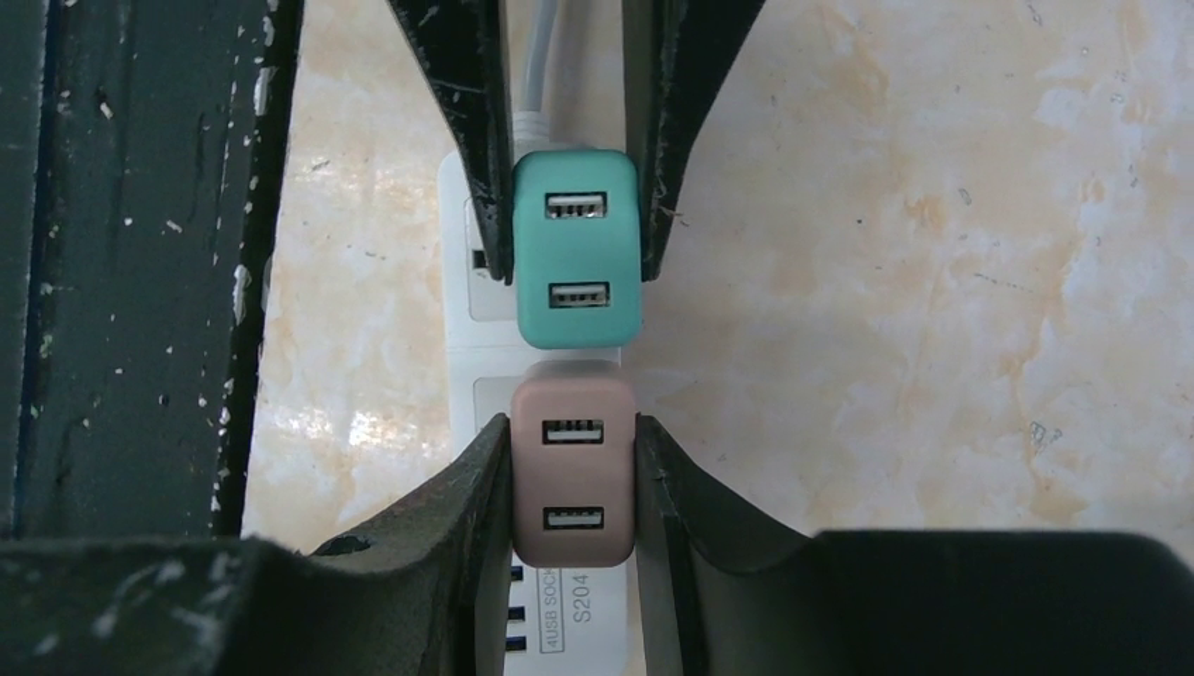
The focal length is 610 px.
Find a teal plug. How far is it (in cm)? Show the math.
Location: (577, 278)
Opposite edges: (573, 149), (580, 346)
Apparent size = √((580 − 573)² + (346 − 149)²) = 197 px
True size ≈ 3.9 cm
Distance from the camera = focal length × true size ÷ apparent size = 610 × 3.9 ÷ 197 = 12.1 cm
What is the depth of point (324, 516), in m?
0.204
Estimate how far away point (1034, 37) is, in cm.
19.6
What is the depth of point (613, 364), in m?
0.137
